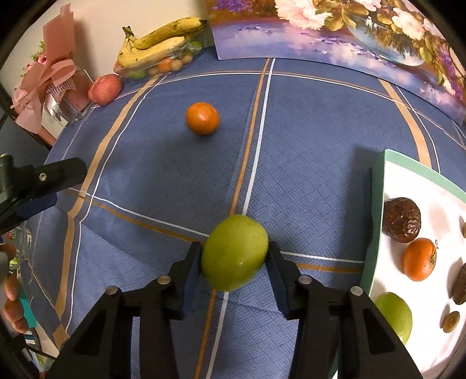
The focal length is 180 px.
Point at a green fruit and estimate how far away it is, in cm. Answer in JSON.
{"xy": [233, 248], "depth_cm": 9.7}
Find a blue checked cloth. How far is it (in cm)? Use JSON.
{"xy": [306, 175], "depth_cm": 13.8}
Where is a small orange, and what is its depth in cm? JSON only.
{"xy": [202, 118], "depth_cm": 15.7}
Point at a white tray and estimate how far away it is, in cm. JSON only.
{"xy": [379, 187], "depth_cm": 10.2}
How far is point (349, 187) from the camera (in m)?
0.126
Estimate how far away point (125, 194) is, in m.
0.171
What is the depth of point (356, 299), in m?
0.056
